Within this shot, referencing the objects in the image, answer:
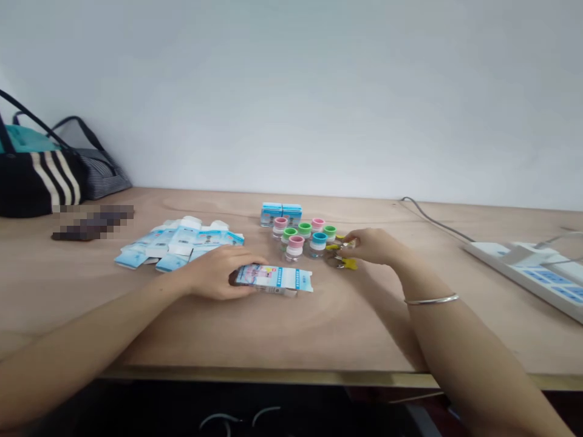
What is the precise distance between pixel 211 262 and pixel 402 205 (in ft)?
2.31

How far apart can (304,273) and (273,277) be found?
0.161 ft

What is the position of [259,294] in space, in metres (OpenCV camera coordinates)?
(-0.050, 0.154, 0.301)

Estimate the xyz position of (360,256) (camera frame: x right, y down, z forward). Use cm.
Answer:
(11.0, 8.0, 33.4)

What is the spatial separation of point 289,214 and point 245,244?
0.447ft

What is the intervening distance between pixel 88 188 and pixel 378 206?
2.939 feet

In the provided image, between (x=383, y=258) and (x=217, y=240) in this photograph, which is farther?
(x=217, y=240)

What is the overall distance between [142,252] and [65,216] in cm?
21.8

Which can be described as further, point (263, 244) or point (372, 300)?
point (263, 244)

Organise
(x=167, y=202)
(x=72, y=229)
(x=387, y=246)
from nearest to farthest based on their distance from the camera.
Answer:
(x=387, y=246)
(x=72, y=229)
(x=167, y=202)

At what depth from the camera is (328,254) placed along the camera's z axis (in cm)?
40.6

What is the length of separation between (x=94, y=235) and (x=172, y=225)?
0.535ft

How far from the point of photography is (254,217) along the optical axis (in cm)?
52.1

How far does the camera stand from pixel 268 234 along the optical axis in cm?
46.1

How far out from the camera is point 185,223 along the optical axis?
1.258ft

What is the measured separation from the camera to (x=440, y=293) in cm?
26.5

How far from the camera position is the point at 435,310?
255 mm

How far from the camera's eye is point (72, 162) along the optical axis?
0.42 meters

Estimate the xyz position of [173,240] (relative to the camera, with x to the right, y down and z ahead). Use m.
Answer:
(-0.213, 0.052, 0.329)

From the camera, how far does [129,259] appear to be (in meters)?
0.30

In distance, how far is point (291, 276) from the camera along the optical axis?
11.72 inches

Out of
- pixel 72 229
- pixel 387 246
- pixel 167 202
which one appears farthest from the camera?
pixel 167 202

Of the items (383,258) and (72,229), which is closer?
(383,258)
